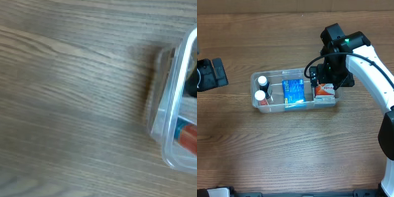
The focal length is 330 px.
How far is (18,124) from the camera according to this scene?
36.1 cm

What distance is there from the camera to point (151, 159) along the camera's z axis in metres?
0.385

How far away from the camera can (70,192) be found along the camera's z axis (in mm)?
374

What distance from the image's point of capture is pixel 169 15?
0.376 metres

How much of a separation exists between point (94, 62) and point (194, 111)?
0.129 m

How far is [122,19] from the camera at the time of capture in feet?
1.210

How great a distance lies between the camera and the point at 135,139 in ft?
1.248

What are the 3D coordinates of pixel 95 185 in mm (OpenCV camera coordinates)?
(-4, 100, 378)

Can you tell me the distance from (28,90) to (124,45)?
0.118 meters

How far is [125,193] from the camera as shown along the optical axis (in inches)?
15.10

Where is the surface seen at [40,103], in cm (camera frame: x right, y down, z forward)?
(-6.5, 0.5, 36.3)

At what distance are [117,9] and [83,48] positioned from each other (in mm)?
58

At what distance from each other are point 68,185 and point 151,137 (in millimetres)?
109

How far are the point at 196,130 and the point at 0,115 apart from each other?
0.206m

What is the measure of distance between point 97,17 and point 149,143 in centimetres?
15.5

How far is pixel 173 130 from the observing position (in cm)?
28.0

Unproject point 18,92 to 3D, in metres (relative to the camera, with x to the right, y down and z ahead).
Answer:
(-0.089, -0.006, 0.358)

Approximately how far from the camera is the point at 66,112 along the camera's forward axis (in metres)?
0.367
